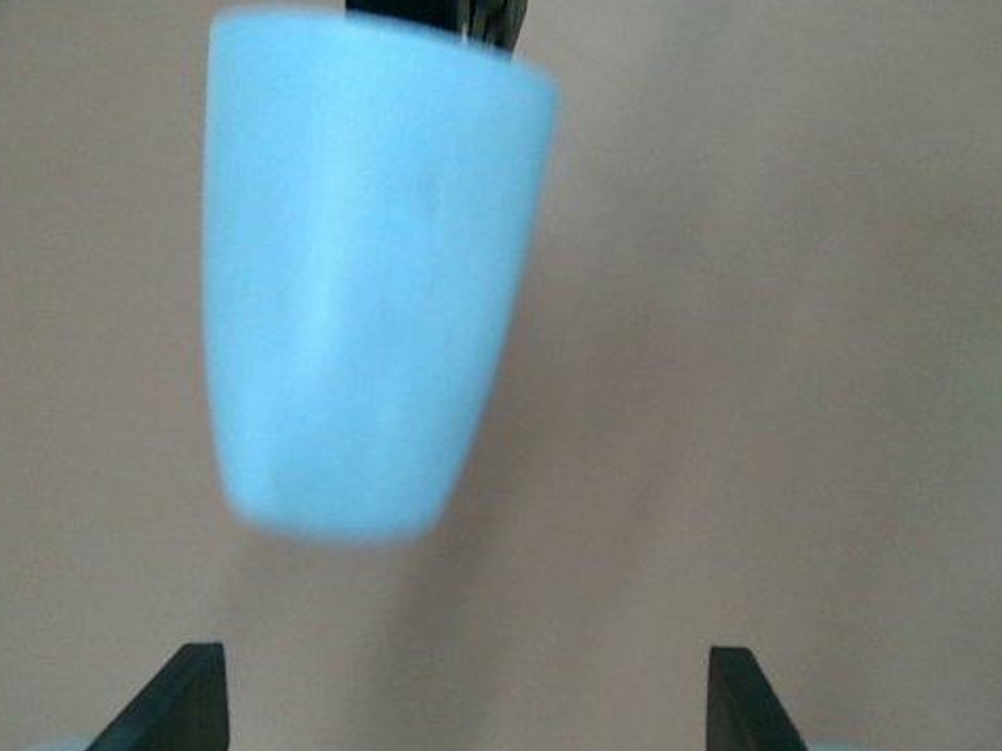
Before I go further, how long is the light blue cup near 377,146?
A. 15.1 centimetres
B. 9.6 centimetres
C. 6.1 centimetres
B
Judging by the image, how wide do you think the light blue cup near 377,146 is?
A. 11.6 centimetres
B. 6.1 centimetres
B
